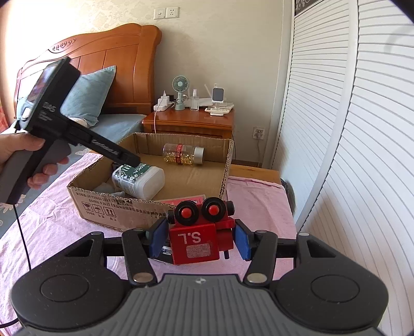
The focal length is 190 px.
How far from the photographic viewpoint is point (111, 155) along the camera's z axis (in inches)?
7.86

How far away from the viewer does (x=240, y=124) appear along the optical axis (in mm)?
1314

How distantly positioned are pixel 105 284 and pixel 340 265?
0.271 ft

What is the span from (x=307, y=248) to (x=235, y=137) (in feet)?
4.450

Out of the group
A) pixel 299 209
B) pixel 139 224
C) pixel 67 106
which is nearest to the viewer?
pixel 139 224

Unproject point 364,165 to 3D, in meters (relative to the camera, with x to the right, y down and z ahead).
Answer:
(0.372, -0.027, 0.319)

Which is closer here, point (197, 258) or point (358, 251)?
point (197, 258)

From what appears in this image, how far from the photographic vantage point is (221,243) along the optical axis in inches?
4.86

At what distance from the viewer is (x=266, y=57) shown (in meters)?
1.019

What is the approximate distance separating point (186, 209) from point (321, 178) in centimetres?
56.6

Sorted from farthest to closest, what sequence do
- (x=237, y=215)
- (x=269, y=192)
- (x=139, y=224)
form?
(x=269, y=192), (x=237, y=215), (x=139, y=224)

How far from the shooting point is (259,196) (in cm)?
38.2

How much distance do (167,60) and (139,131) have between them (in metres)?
0.560

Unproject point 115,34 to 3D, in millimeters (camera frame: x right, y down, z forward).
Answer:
(-586, -988, 951)

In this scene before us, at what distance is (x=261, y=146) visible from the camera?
1.375 m

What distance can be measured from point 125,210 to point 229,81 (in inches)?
46.05

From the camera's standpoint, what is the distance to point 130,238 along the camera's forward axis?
0.277ft

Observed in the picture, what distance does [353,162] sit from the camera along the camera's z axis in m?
0.363

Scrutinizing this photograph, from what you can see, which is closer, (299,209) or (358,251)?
(358,251)

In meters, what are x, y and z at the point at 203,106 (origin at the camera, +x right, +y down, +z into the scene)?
(0.024, -0.451, 1.171)

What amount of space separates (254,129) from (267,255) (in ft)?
4.427

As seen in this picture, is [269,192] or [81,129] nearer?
[81,129]

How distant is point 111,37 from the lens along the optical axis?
0.961 m
